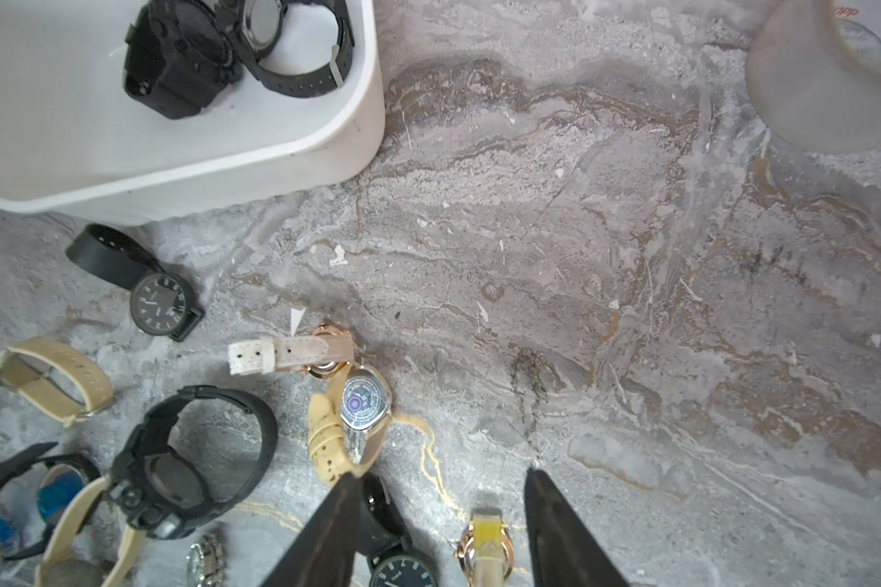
[INFO] the cream strap @ (485, 552) lateral offset from jaws: right 0.9 inches
[INFO] the white storage box @ (189, 175) lateral offset from jaws: left 5.4 inches
[INFO] Image-frame vertical shift to point the jaws at the cream strap @ (485, 552): down
